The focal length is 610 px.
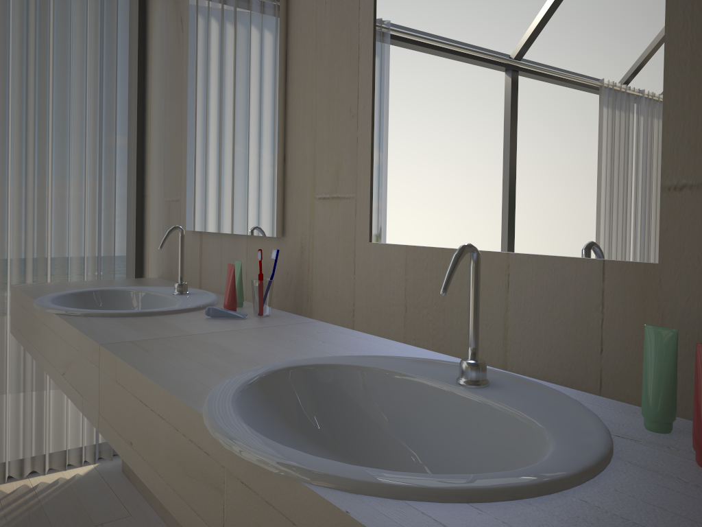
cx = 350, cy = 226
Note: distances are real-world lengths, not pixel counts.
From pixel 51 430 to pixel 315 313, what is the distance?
1475 mm

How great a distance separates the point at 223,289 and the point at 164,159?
0.73 m

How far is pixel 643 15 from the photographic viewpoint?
874mm

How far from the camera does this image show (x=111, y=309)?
198cm

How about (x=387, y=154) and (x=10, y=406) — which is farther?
(x=10, y=406)

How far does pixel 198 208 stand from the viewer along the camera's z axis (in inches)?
82.7

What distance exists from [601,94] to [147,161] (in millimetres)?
2097

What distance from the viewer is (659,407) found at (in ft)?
2.50

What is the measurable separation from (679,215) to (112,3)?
7.60 feet

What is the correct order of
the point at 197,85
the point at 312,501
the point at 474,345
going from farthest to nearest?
the point at 197,85 → the point at 474,345 → the point at 312,501

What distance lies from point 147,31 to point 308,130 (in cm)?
142

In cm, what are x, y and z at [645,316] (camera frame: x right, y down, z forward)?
(42, 13, 87)

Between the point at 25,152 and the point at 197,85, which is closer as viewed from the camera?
the point at 197,85

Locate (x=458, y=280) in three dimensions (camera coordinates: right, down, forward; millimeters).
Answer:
(204, 103, 1156)

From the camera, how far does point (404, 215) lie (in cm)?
128

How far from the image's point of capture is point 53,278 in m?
2.37

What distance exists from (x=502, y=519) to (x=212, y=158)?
1.65m

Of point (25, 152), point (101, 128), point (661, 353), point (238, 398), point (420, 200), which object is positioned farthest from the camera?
point (101, 128)

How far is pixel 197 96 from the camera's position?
212cm

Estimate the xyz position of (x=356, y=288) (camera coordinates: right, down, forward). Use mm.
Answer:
(12, 143, 1414)

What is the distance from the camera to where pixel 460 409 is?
900 millimetres

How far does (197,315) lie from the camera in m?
1.58

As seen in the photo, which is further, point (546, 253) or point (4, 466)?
point (4, 466)
